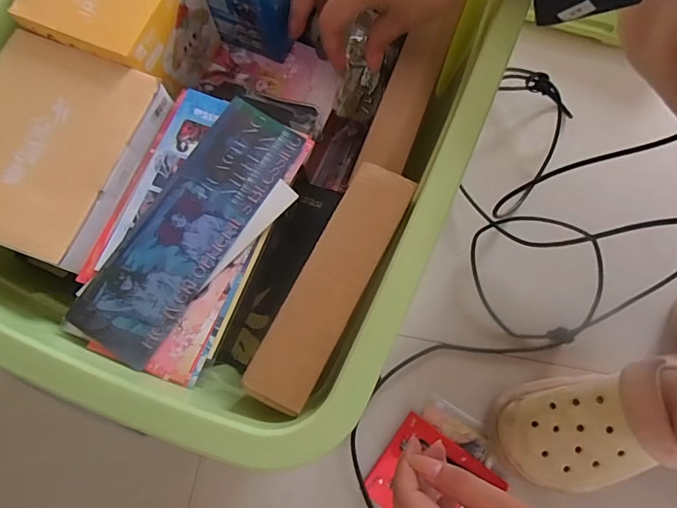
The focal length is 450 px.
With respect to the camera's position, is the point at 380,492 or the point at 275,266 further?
the point at 380,492

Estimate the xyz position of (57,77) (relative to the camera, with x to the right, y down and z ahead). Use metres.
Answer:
(-0.187, -0.118, 0.308)

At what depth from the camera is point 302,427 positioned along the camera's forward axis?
24.6 centimetres

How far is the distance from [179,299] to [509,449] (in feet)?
1.149

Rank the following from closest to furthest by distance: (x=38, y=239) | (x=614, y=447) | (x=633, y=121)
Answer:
(x=38, y=239) < (x=614, y=447) < (x=633, y=121)

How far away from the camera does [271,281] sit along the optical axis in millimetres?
378

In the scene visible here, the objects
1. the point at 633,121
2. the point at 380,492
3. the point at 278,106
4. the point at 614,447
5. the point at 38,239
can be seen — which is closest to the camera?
the point at 38,239

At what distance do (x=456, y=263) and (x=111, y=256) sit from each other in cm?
37.2

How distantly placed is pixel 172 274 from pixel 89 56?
161 millimetres

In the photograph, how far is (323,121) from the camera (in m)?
0.375

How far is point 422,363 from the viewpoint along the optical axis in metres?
0.511

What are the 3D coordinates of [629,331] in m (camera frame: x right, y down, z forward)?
(0.324, 0.086, 0.496)

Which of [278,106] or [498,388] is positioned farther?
[498,388]

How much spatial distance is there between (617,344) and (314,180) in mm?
381

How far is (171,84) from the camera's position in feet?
1.147

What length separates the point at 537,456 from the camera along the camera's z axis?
0.433 meters

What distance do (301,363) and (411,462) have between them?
0.110m

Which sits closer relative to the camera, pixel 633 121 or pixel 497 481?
pixel 497 481

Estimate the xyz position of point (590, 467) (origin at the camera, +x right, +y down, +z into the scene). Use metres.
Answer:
(0.240, 0.202, 0.427)

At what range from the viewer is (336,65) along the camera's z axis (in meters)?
0.361

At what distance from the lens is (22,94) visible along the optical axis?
12.03 inches

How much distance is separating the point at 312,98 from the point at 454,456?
1.266 feet

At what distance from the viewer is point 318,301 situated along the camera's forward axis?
0.271 metres
